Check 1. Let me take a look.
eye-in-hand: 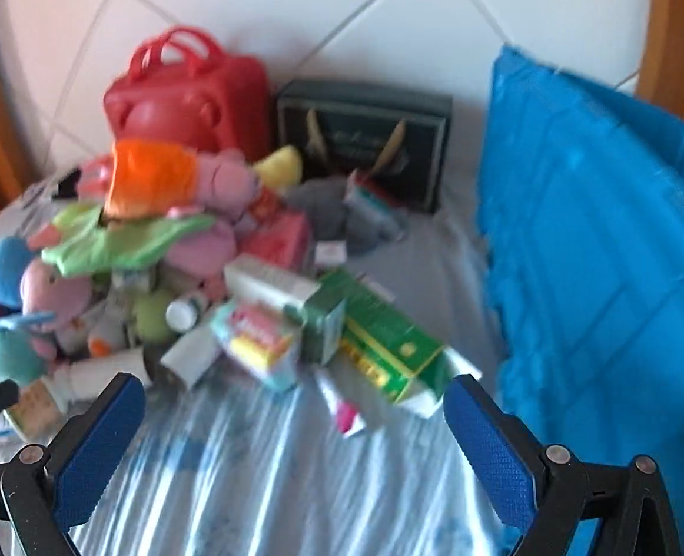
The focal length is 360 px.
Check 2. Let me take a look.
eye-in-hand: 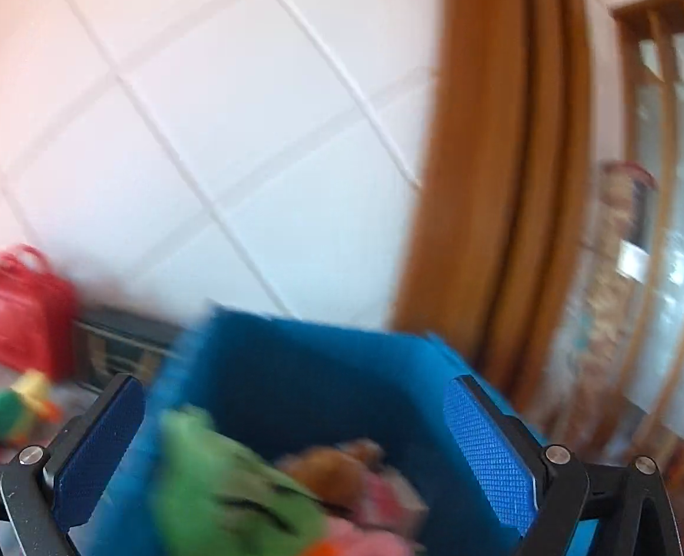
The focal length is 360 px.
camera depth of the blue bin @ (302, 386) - 62.1 centimeters
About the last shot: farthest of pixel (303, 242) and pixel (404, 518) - pixel (303, 242)
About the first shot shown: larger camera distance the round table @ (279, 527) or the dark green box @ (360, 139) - the dark green box
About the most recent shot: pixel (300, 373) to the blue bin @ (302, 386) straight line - 2.6 centimeters
